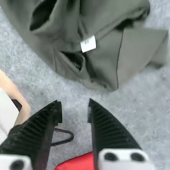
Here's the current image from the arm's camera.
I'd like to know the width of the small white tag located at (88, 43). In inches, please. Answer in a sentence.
The real width of the small white tag located at (88, 43) is roughly 0.7 inches.
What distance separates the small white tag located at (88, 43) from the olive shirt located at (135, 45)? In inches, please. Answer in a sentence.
From the small white tag located at (88, 43) to the olive shirt located at (135, 45) it is 2.2 inches.
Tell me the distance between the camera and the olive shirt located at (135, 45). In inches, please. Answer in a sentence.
The z-distance from the camera to the olive shirt located at (135, 45) is 7.5 inches.
